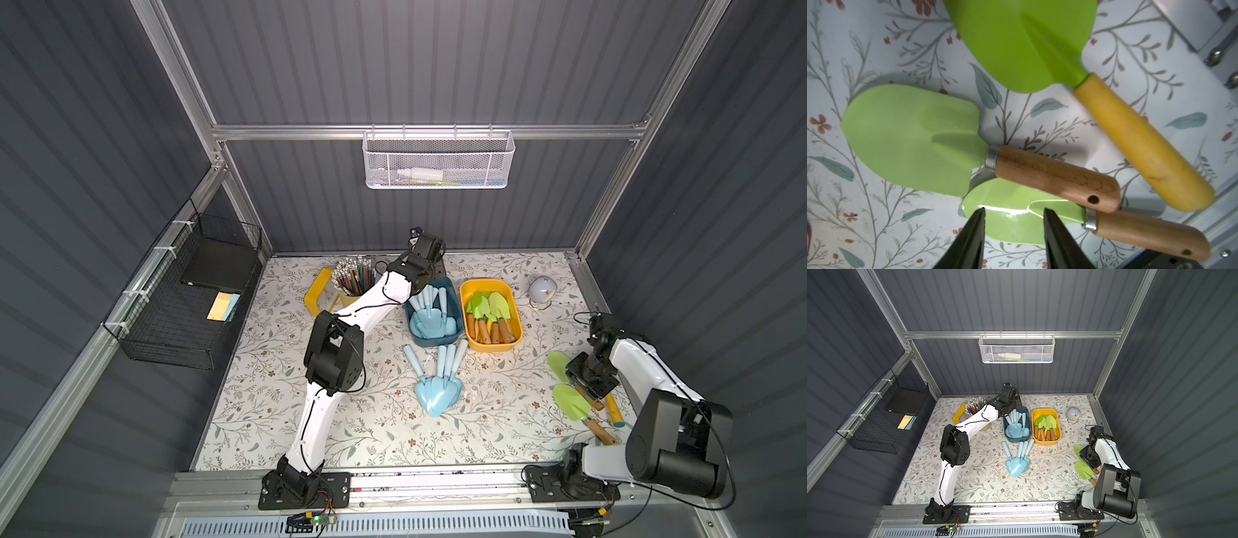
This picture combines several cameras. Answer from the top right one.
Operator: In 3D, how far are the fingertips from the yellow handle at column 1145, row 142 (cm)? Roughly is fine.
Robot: ~9 cm
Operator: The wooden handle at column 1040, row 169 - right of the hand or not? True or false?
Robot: true
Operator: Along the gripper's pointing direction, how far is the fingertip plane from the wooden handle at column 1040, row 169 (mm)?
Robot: ~15 mm
